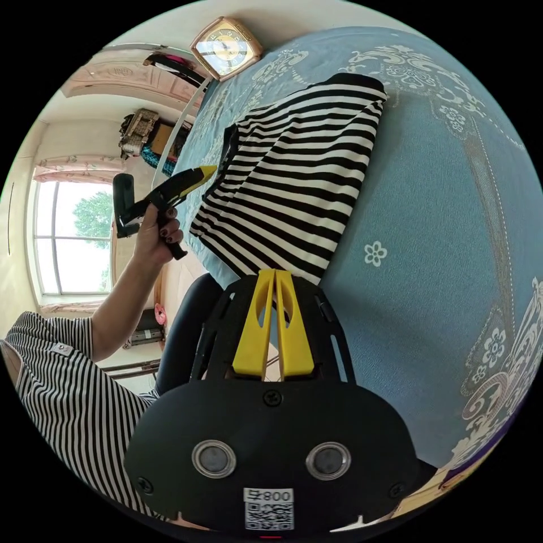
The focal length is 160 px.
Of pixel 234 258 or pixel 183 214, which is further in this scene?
pixel 183 214

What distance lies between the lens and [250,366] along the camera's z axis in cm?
6.0

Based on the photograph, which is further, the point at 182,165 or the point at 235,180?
the point at 182,165

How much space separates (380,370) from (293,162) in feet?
0.952

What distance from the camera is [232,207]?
0.266 m

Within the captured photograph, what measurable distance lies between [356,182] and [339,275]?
0.345ft

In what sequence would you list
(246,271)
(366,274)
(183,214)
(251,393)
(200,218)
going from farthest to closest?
(183,214)
(200,218)
(246,271)
(366,274)
(251,393)

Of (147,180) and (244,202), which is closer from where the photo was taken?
(244,202)

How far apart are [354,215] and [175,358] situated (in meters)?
0.415

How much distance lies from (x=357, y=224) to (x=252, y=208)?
163mm

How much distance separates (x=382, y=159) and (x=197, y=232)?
0.346 metres

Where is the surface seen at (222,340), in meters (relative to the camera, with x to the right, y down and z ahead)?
(-0.024, 0.030, 0.069)

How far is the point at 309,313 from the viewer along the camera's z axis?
0.084 m

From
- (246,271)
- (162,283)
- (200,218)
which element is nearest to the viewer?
(246,271)

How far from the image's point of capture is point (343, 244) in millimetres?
162

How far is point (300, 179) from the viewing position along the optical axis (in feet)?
0.631

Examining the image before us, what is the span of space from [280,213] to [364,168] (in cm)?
12.3

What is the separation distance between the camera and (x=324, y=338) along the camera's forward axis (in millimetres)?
72

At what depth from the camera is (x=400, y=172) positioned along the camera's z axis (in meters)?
0.115

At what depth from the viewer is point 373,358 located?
0.132 metres

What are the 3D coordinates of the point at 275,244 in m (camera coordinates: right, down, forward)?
(0.002, -0.042, 0.212)

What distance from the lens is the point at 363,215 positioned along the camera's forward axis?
0.147m

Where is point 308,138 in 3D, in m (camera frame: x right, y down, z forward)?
(0.051, -0.205, 0.181)
